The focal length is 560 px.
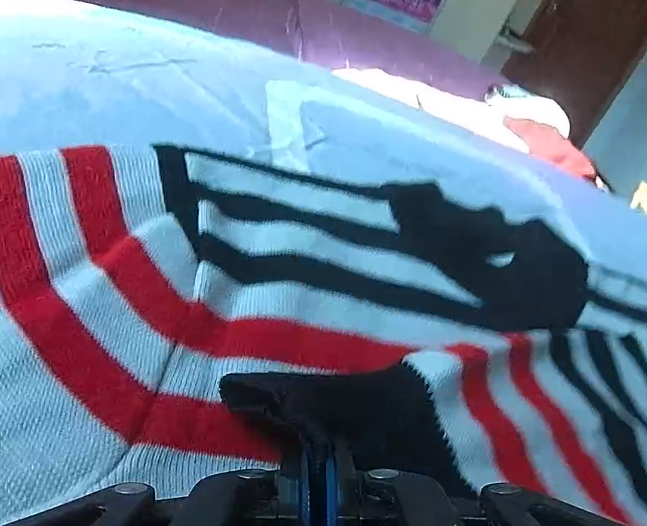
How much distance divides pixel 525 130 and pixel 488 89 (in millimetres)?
330

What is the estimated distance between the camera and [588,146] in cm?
361.6

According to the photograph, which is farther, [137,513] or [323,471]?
[323,471]

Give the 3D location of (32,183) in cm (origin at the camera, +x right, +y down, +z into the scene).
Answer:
(-11.3, -3.3, 19.6)

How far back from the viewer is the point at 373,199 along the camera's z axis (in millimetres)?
290

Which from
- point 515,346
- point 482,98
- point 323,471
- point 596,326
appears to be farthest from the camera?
point 482,98

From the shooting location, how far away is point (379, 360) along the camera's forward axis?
203 millimetres

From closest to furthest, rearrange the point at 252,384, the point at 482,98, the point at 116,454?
the point at 116,454, the point at 252,384, the point at 482,98

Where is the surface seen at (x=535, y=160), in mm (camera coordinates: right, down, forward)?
(199, -100, 493)

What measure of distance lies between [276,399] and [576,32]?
143.17 inches

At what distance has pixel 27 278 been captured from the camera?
6.48 inches

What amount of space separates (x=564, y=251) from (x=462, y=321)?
5.60 inches

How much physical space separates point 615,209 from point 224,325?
46.0 cm

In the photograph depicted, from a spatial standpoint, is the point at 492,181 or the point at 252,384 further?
the point at 492,181

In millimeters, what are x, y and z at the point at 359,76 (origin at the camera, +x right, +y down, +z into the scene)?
(84, -435, 1242)

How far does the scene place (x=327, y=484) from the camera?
4.07 inches

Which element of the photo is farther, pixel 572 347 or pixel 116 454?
pixel 572 347

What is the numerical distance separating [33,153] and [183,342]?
0.11m

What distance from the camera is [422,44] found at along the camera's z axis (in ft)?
6.21

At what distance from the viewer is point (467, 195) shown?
0.36 m

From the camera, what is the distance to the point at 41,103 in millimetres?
254

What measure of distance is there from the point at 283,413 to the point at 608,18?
3.73m

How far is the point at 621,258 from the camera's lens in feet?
1.33
